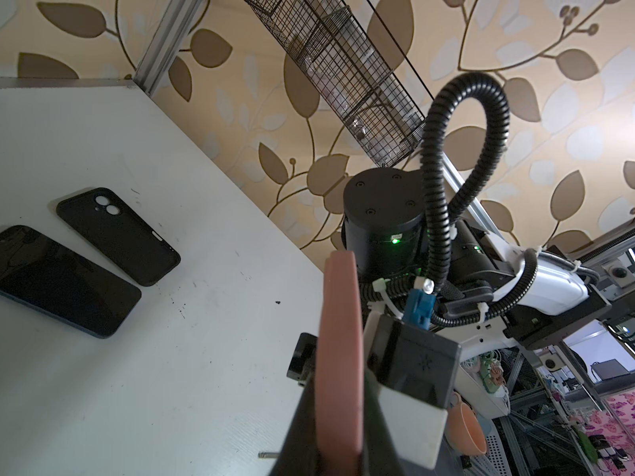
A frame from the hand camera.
From where the picture was taken, the point at (180, 218) is about 20.0 inches away.
The 3D distance between the point at (69, 87) and the point at (325, 357) comes to 26.4 inches.
In the real scene, the point at (180, 218) and the point at (293, 72) are separated by 15.3 inches, point to point.
The depth of the point at (69, 87) is 19.7 inches.
The straight-line distance between the point at (61, 41) and the point at (46, 120) is 5.6 inches.
From where the picture was taken, the point at (61, 41) is about 18.7 inches away.
